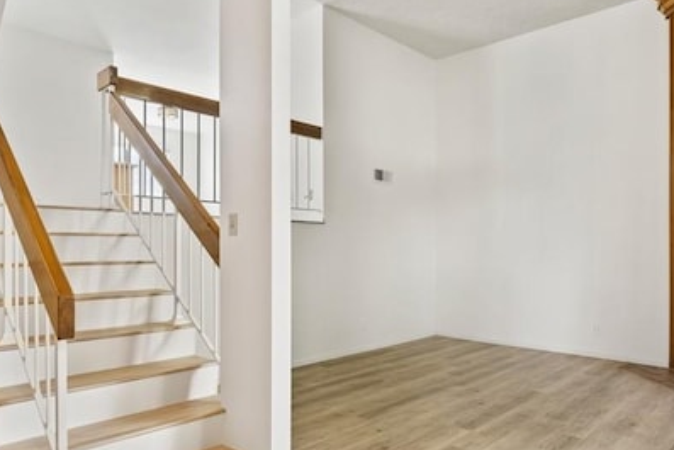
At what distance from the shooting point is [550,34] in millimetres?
4821

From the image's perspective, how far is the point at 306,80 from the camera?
4.46 meters

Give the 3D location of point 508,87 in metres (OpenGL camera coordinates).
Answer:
(1.79, 1.42, -5.14)

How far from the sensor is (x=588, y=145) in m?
4.54

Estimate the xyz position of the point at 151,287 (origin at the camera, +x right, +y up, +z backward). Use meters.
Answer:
(-1.18, -0.41, -3.20)

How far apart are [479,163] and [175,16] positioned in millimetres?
3295

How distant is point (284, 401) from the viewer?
2.16 meters

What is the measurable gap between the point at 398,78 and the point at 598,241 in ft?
8.65

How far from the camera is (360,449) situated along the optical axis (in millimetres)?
2539

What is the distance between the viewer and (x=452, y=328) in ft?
18.1

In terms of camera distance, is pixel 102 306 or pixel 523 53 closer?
pixel 102 306

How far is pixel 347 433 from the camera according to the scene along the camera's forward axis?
2747 millimetres

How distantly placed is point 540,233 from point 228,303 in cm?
357

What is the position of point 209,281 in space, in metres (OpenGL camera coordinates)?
(-0.80, -0.36, -3.16)

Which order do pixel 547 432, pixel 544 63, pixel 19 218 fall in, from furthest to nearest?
pixel 544 63
pixel 547 432
pixel 19 218

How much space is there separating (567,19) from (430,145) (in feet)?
6.06

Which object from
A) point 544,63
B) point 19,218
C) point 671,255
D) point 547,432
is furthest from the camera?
point 544,63

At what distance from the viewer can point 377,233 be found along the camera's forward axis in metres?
5.11

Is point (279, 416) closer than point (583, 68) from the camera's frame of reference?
Yes

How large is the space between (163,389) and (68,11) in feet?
12.0

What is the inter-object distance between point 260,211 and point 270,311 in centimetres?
44

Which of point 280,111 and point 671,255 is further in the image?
point 671,255

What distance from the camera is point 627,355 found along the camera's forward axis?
423 centimetres
